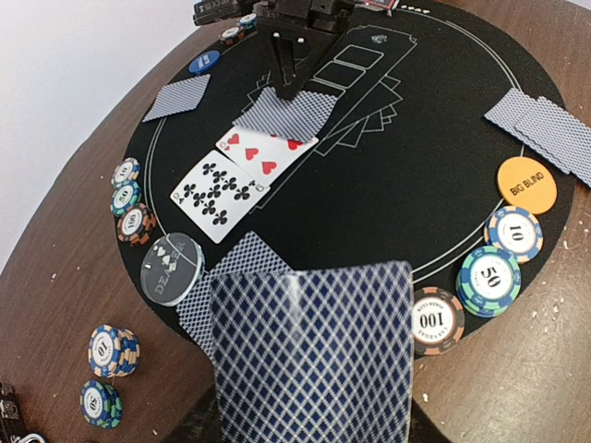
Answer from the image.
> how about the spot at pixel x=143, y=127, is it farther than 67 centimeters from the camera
Nope
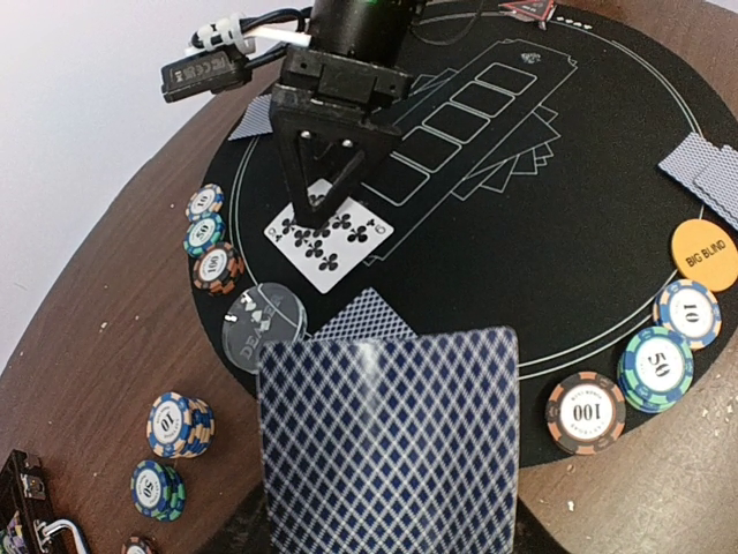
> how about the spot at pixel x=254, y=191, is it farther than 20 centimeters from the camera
Yep
